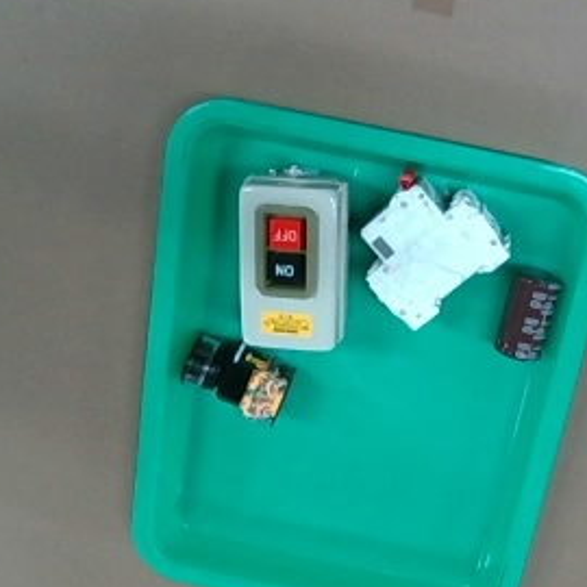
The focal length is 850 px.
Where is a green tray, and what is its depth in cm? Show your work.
Pixel: (385, 505)
Endpoints: (150, 330), (566, 413)
Size in the image = √((566 − 150)² + (413 − 330)²) = 424 px
Physical size ≈ 26.4 cm
Depth = focal length × physical size ÷ size in the image = 850 × 26.4 ÷ 424 = 52.9 cm
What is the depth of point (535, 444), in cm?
52.6
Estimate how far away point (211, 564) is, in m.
0.587
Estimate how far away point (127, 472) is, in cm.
59.4
